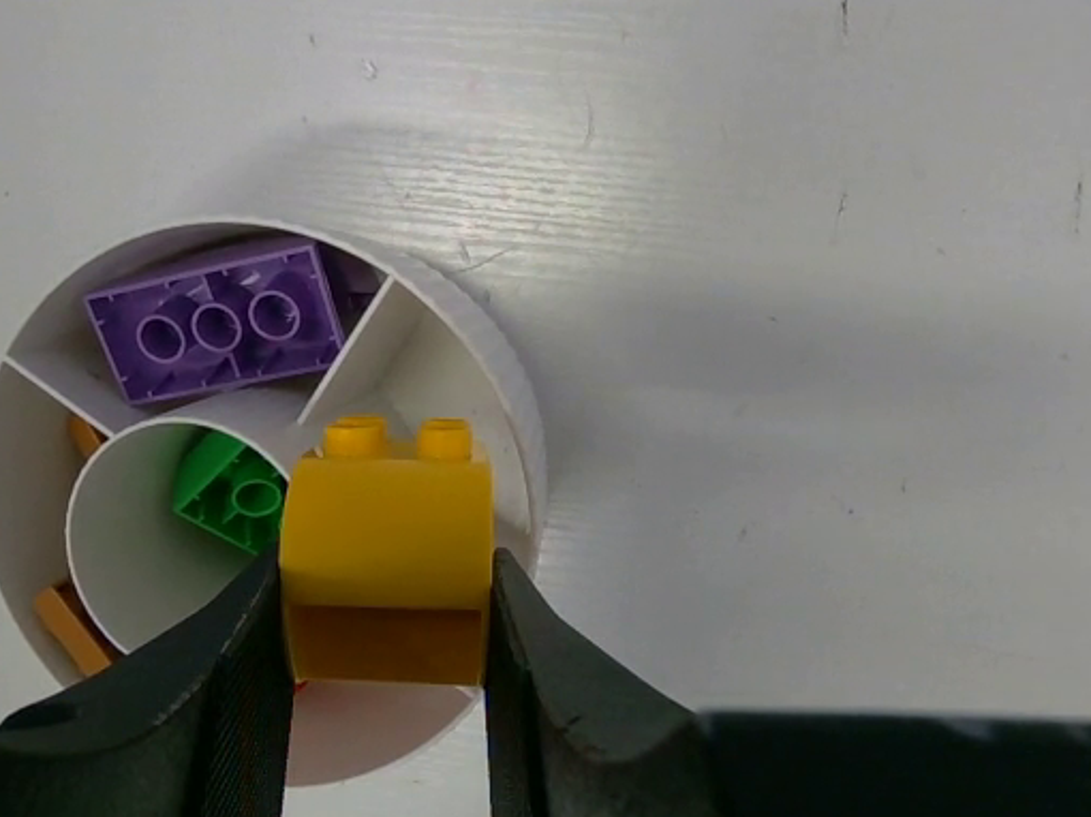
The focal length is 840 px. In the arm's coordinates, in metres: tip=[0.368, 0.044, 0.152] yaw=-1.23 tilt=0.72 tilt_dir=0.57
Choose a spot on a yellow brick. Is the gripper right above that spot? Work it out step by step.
Yellow brick: at (388, 527)
Going straight down, the gripper lands at: (393, 556)
Error right in the picture ≈ 0.002 m
Error up in the picture ≈ 0.010 m
Picture right, in the arm's axes = (cos(yaw), sin(yaw)) = (cos(-1.23), sin(-1.23)) = (0.334, -0.942)
Picture up, in the arm's axes = (-sin(yaw), cos(yaw)) = (0.942, 0.334)
Move = error right × picture right + error up × picture up = 0.002 × (0.334, -0.942) + 0.010 × (0.942, 0.334) = (0.010, 0.001) m
Goal = tip + move = (0.368, 0.044) + (0.010, 0.001) = (0.378, 0.045) m
Length of the move = √(0.010² + 0.001²) = 0.010 m
Lined up (within 0.02 m)? 0.010 < 0.02, so yes
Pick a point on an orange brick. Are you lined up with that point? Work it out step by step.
Orange brick: at (69, 627)
Going straight down, the gripper lands at: (393, 556)
Error right in the picture ≈ -0.104 m
Error up in the picture ≈ -0.044 m
Picture right, in the arm's axes = (cos(yaw), sin(yaw)) = (cos(-1.23), sin(-1.23)) = (0.334, -0.942)
Picture up, in the arm's axes = (-sin(yaw), cos(yaw)) = (0.942, 0.334)
Move = error right × picture right + error up × picture up = -0.104 × (0.334, -0.942) + (-0.044) × (0.942, 0.334) = (-0.076, 0.083) m
Goal = tip + move = (0.368, 0.044) + (-0.076, 0.083) = (0.292, 0.127) m
Length of the move = √((-0.076)² + 0.083²) = 0.113 m
Lined up (within 0.02 m)? 0.113 ≥ 0.02, so no
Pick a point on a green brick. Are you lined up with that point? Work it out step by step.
Green brick: at (234, 499)
Going straight down, the gripper lands at: (393, 556)
Error right in the picture ≈ -0.060 m
Error up in the picture ≈ -0.007 m (measured parallel to the ground, though from here the point appears above the landing spot)
Picture right, in the arm's axes = (cos(yaw), sin(yaw)) = (cos(-1.23), sin(-1.23)) = (0.334, -0.942)
Picture up, in the arm's axes = (-sin(yaw), cos(yaw)) = (0.942, 0.334)
Move = error right × picture right + error up × picture up = -0.060 × (0.334, -0.942) + (-0.007) × (0.942, 0.334) = (-0.027, 0.054) m
Goal = tip + move = (0.368, 0.044) + (-0.027, 0.054) = (0.341, 0.098) m
Length of the move = √((-0.027)² + 0.054²) = 0.060 m
Lined up (within 0.02 m)? 0.060 ≥ 0.02, so no
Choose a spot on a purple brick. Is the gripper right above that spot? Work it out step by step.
Purple brick: at (212, 319)
Going straight down, the gripper lands at: (393, 556)
Error right in the picture ≈ -0.064 m
Error up in the picture ≈ 0.040 m
Picture right, in the arm's axes = (cos(yaw), sin(yaw)) = (cos(-1.23), sin(-1.23)) = (0.334, -0.942)
Picture up, in the arm's axes = (-sin(yaw), cos(yaw)) = (0.942, 0.334)
Move = error right × picture right + error up × picture up = -0.064 × (0.334, -0.942) + 0.040 × (0.942, 0.334) = (0.016, 0.074) m
Goal = tip + move = (0.368, 0.044) + (0.016, 0.074) = (0.384, 0.118) m
Length of the move = √(0.016² + 0.074²) = 0.076 m
Lined up (within 0.02 m)? 0.076 ≥ 0.02, so no
